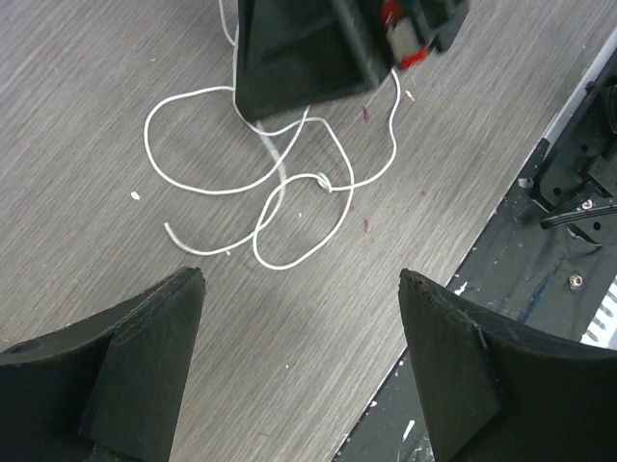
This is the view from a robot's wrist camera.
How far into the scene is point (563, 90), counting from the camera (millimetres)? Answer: Measured from the camera, point (563, 90) is 276 millimetres away.
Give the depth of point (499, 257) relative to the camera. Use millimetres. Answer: Point (499, 257) lies at roughly 258 millimetres from the camera.
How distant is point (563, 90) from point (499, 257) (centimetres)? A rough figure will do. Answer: Measured in 3D, the distance from point (499, 257) to point (563, 90) is 14 centimetres.
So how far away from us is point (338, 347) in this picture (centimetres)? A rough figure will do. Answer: Point (338, 347) sits 23 centimetres from the camera.
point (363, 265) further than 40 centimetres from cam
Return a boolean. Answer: false
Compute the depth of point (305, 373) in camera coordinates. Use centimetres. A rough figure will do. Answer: The camera sees point (305, 373) at a depth of 23 centimetres.
